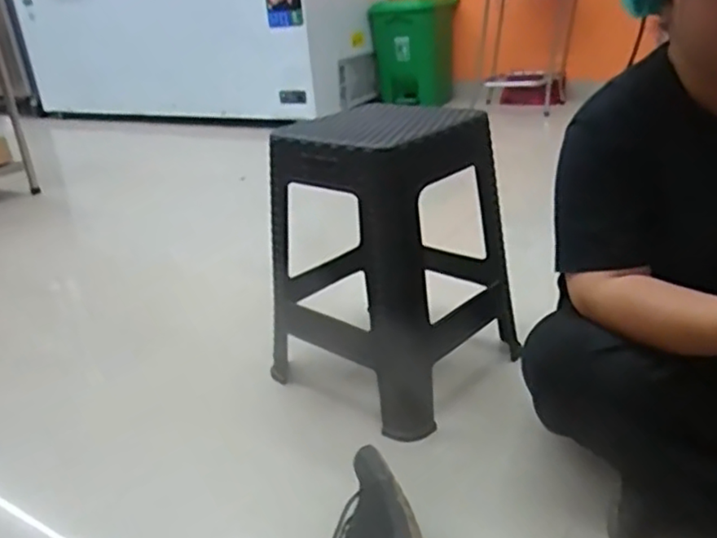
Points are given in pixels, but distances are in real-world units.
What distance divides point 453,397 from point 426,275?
231 mm

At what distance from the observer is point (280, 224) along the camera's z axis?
44.68 inches

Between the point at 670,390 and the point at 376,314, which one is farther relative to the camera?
the point at 376,314

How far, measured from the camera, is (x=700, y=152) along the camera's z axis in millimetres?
855

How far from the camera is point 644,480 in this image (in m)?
0.767

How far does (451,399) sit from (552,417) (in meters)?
0.349

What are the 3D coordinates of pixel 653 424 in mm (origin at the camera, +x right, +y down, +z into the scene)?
(346, 182, 757)

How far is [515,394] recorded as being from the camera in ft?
3.721

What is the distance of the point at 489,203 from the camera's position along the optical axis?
1136 millimetres

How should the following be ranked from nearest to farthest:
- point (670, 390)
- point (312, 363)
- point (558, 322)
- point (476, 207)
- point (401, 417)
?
point (670, 390) < point (558, 322) < point (401, 417) < point (476, 207) < point (312, 363)

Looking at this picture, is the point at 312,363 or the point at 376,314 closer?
the point at 376,314

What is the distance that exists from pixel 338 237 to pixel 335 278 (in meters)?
0.120

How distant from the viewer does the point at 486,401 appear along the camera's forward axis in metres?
1.129

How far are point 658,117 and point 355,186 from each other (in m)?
0.436

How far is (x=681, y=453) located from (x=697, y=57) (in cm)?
46.7

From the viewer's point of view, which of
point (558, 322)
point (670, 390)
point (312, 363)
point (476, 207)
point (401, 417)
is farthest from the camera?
point (312, 363)

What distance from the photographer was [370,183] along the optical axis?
986mm

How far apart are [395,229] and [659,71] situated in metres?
0.437

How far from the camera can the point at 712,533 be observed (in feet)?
2.471

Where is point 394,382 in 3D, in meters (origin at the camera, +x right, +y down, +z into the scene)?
(0.058, 0.182, 1.031)

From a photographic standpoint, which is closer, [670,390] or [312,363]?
[670,390]

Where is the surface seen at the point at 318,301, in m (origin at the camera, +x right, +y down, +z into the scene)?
(-0.083, 0.066, 1.326)

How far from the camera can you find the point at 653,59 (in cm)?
85.2
